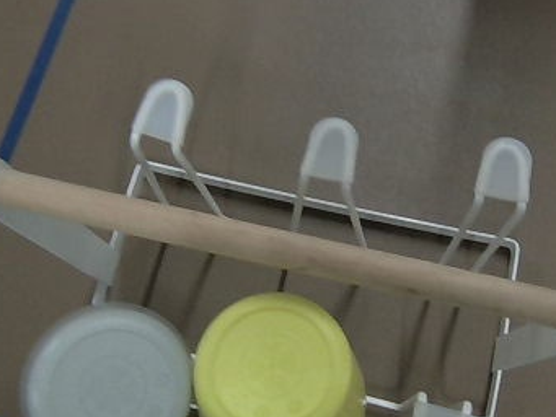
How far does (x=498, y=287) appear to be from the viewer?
0.256 metres

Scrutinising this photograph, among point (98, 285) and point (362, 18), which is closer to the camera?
point (98, 285)

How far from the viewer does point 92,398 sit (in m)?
0.271

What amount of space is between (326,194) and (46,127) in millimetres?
176

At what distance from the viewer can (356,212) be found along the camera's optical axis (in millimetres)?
437

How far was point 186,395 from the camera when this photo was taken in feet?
0.911

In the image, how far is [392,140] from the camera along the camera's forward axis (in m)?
0.458

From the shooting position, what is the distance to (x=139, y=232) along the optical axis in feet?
0.896

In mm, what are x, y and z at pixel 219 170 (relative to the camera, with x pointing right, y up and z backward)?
(-35, 23, -459)

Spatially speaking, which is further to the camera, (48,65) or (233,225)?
(48,65)

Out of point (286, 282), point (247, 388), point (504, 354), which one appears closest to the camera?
point (247, 388)

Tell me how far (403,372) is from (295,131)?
0.158 metres

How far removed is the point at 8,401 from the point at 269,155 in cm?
20.2

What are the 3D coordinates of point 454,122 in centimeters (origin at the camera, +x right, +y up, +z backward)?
(10.9, 5.3, -45.9)

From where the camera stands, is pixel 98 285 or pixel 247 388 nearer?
pixel 247 388

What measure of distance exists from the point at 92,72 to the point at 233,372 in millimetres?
276

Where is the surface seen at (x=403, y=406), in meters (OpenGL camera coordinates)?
(0.068, -0.108, -0.405)

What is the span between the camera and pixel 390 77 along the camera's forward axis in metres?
0.470

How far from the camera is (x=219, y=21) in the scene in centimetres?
48.8

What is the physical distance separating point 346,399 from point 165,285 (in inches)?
7.69

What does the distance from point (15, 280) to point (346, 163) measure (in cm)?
24.4

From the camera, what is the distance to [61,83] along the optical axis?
1.583ft

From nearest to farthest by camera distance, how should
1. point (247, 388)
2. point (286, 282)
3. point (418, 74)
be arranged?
point (247, 388)
point (286, 282)
point (418, 74)
